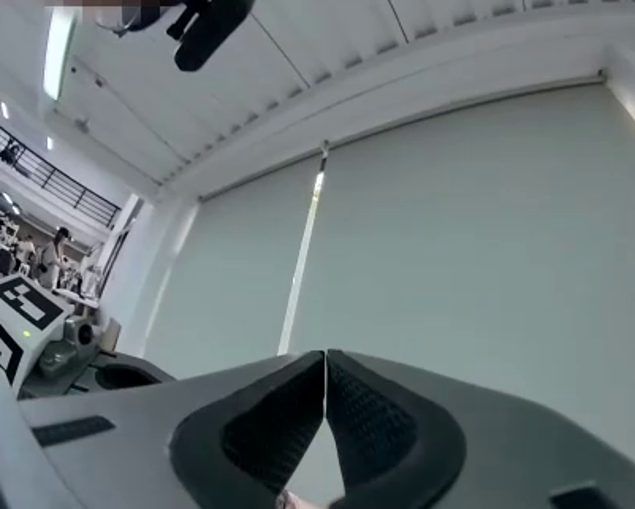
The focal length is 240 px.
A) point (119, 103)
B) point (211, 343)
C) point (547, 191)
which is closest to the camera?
point (547, 191)

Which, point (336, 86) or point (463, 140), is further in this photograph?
point (336, 86)

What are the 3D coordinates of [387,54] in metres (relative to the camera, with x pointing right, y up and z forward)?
(0.419, 1.211, 1.145)

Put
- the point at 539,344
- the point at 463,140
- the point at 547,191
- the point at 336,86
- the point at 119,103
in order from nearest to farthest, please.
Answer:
the point at 539,344, the point at 547,191, the point at 463,140, the point at 336,86, the point at 119,103

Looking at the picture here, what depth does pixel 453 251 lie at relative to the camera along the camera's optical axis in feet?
2.82

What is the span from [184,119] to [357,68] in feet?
5.61

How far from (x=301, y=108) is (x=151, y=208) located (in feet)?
10.01

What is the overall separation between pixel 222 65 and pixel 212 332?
191.5 cm

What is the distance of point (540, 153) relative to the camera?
744 mm

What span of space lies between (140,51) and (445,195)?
7.965 feet

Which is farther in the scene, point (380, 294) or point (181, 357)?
point (181, 357)

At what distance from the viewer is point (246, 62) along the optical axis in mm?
1390

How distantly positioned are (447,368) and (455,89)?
1.37 metres

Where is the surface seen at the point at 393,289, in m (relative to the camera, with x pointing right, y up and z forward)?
(0.310, -0.145, 0.952)

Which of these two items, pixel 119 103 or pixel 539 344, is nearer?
pixel 539 344

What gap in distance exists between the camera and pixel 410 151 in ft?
3.84

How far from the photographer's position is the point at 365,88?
49.64 inches

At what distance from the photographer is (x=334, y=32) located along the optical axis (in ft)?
3.67

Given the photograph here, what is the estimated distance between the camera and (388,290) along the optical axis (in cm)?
96.1

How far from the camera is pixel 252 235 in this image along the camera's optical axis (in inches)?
66.39

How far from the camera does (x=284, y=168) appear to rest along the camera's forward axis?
72.18 inches

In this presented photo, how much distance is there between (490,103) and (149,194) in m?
3.99

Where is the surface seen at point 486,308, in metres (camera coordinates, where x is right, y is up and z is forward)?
(0.580, -0.195, 0.716)
